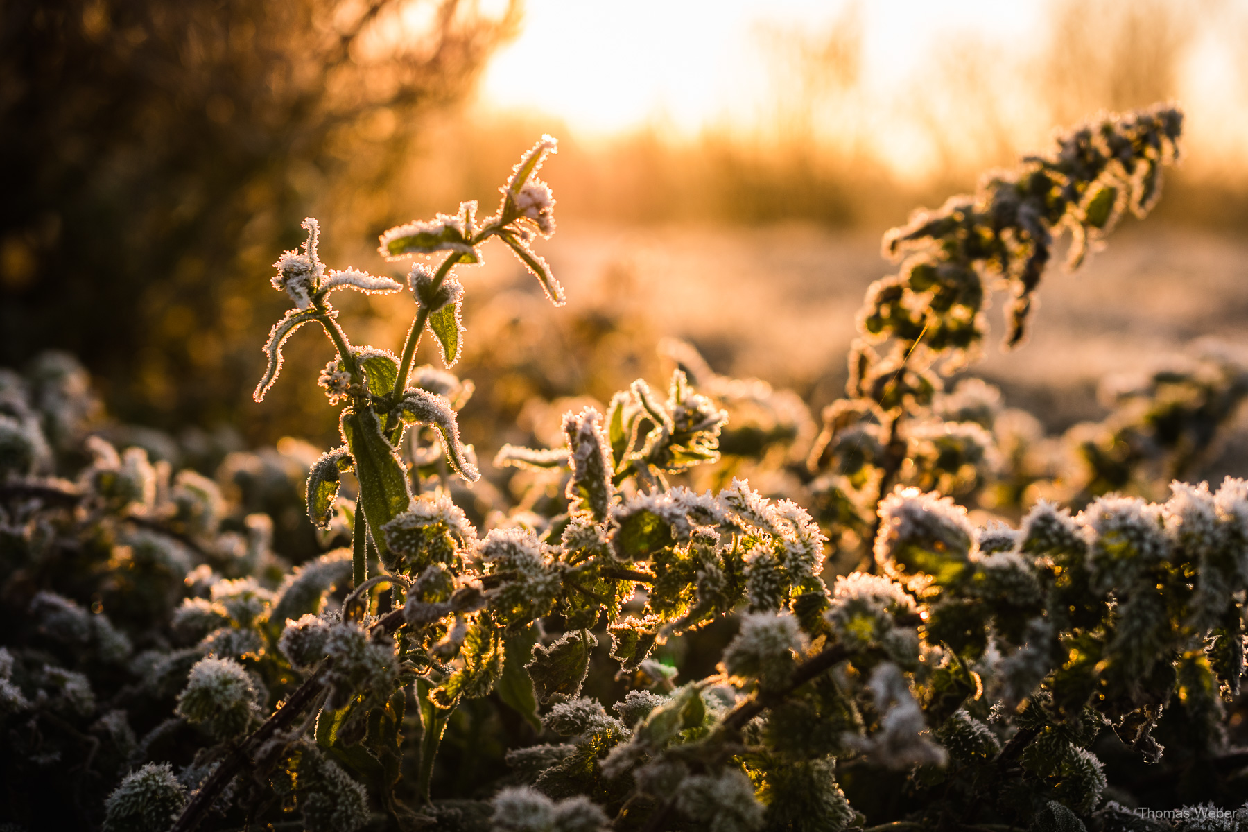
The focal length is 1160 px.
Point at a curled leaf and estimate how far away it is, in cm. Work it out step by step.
Location: (276, 347)
Opposite edges: (255, 399), (299, 310)
Span in pixels = √((299 - 255)² + (399 - 310)²) = 99 px
Physical span ≈ 2.5 cm
Depth = focal length × physical span / span in pixels = 1160 × 2.5 / 99 = 29.3 cm
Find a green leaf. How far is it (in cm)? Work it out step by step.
Location: (376, 471)
Opposite edges: (360, 412), (385, 546)
Span in pixels = √((385 - 360)² + (546 - 412)²) = 136 px
Physical span ≈ 3.6 cm
Depth = focal length × physical span / span in pixels = 1160 × 3.6 / 136 = 30.7 cm
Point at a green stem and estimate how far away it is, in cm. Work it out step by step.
Location: (419, 326)
Opposite edges: (392, 398), (451, 252)
Span in pixels = √((451 - 392)² + (398 - 252)²) = 157 px
Physical span ≈ 4.1 cm
Depth = focal length × physical span / span in pixels = 1160 × 4.1 / 157 = 30.3 cm
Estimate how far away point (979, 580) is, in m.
0.270
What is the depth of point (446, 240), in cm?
28.8
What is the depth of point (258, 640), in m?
0.389
